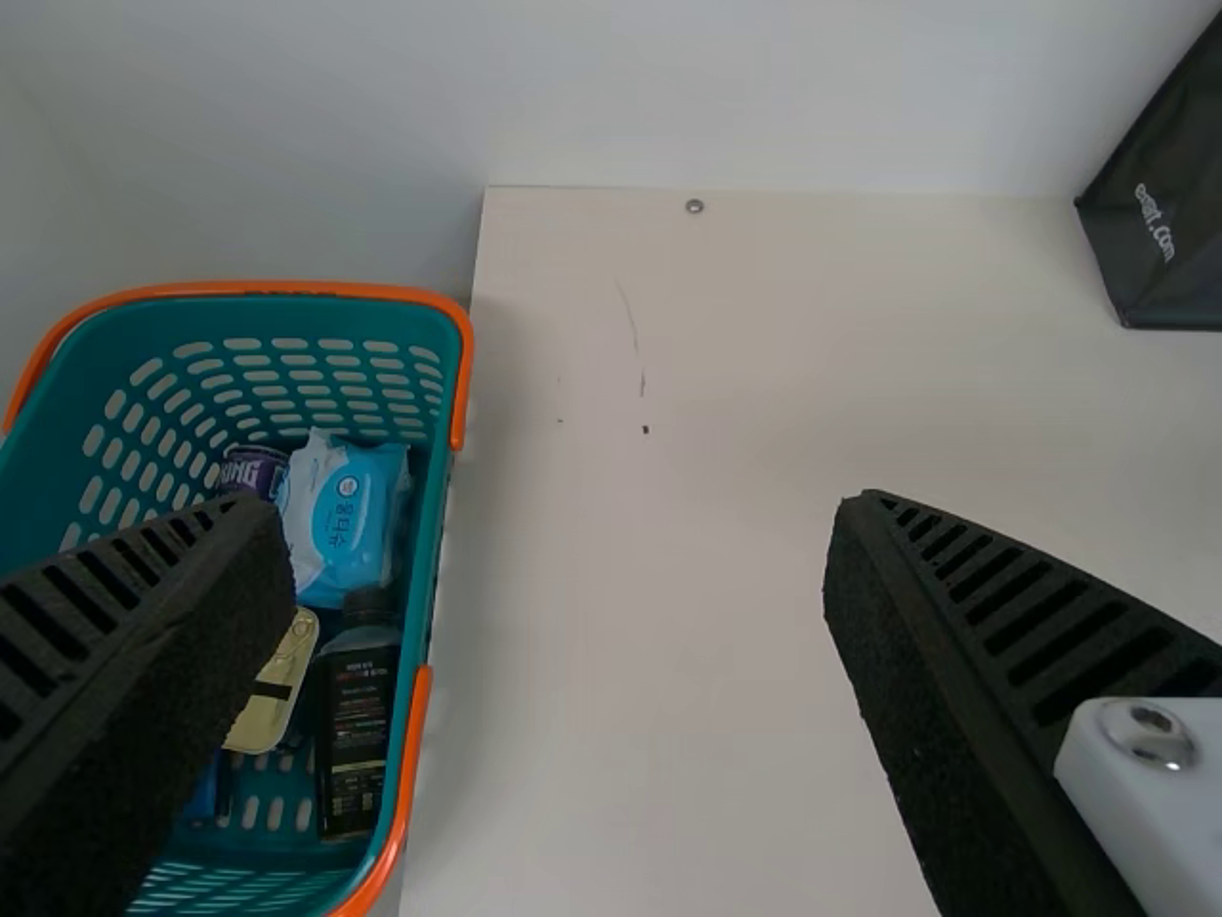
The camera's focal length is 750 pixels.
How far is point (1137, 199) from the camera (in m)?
0.536
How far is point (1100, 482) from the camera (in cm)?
48.7
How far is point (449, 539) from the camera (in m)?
0.460
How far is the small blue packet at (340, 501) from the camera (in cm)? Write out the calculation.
Actual size: about 13.1 cm
Endpoints: (323, 606), (351, 444)
Apparent size = sqrt((351 - 323)^2 + (606 - 444)^2) = 164 px
Distance from the camera = focal length * actual size / apparent size = 750 * 13.1 / 164 = 59.9 cm
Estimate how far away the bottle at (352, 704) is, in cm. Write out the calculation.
Actual size: about 16.3 cm
Endpoints: (339, 837), (364, 590)
Apparent size = sqrt((364 - 339)^2 + (837 - 590)^2) = 248 px
Distance from the camera = focal length * actual size / apparent size = 750 * 16.3 / 248 = 49.3 cm
